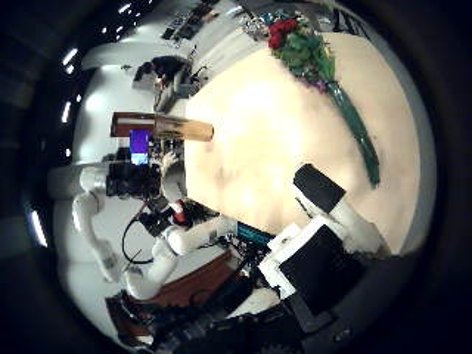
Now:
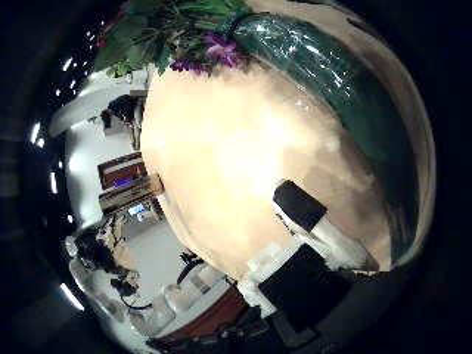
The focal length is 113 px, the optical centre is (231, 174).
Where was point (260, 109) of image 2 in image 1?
[322, 110]
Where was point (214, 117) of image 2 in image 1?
[300, 104]
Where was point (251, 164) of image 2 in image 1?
[312, 128]
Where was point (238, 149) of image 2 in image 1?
[308, 121]
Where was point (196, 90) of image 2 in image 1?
[293, 88]
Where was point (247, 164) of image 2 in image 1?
[310, 127]
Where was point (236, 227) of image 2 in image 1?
[289, 161]
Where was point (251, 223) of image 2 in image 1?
[301, 157]
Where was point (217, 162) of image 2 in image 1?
[294, 123]
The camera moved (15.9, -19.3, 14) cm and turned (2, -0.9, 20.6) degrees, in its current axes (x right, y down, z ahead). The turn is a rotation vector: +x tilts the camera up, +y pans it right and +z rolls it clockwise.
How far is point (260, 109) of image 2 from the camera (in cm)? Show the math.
Same point in image 1: (322, 110)
Lens distortion: too large to triangulate
Depth ≈ 10.9 cm
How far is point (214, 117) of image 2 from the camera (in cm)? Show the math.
Same point in image 1: (300, 104)
Lens distortion: too large to triangulate
Depth ≈ 15.2 cm
